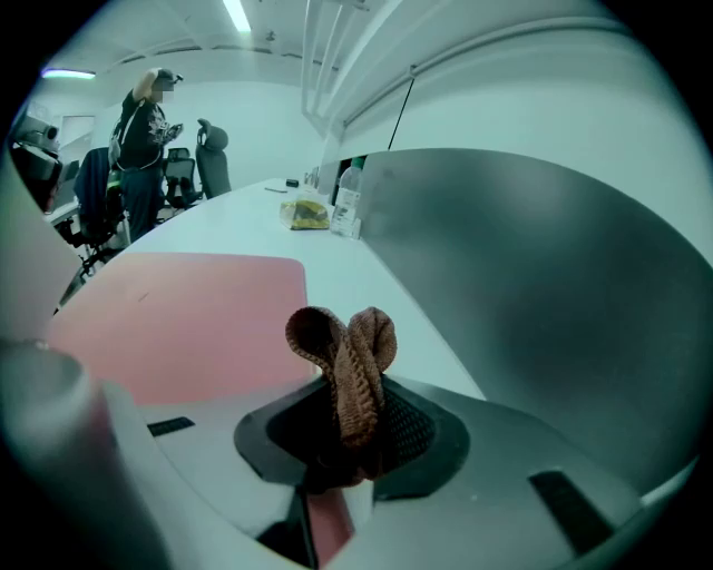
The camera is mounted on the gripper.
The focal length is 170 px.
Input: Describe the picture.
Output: A fisheye view shows a gripper holding a folded brown fabric item over a white desk with a pink mat, a clear bottle and a yellow packet, while a person stands near office chairs in the background.
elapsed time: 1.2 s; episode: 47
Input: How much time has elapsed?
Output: 1.2 s
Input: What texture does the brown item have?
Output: The brown item has a ribbed, knitted-looking texture.
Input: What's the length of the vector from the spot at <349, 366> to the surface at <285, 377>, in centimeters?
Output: 7.9 cm
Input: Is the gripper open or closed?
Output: The gripper looks closed, with its jaws pinching a brown item.
